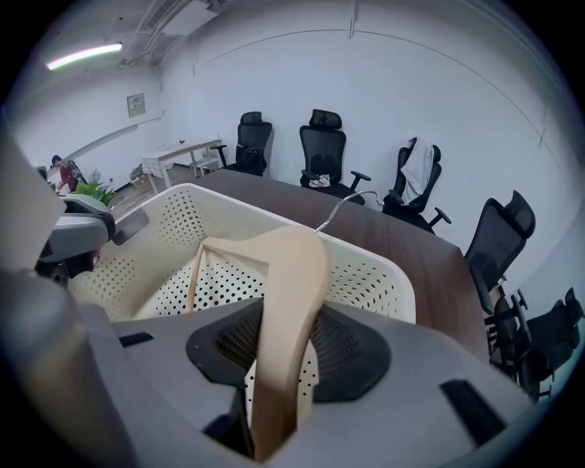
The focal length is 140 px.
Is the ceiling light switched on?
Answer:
Yes, it's on.
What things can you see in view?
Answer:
Basket, wooden hanger, office chairs, tables, plant, ceiling light
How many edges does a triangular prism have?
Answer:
Nine
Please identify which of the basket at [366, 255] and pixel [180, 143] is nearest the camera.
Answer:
The basket at [366, 255]
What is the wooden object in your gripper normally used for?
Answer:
Hanging up clothes
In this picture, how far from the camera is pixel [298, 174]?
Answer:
70.3 in
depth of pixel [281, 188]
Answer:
20.3 in
